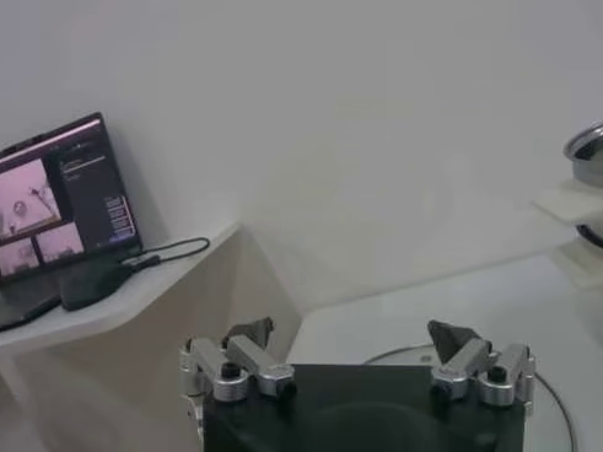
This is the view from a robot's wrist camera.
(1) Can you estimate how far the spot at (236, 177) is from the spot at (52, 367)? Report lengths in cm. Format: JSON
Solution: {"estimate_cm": 65.0}
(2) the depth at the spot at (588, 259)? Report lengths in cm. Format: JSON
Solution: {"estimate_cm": 33.3}
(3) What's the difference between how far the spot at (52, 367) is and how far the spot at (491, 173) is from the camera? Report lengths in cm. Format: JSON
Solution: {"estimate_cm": 33.6}
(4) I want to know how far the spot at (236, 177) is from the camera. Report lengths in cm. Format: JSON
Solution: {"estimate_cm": 73.1}
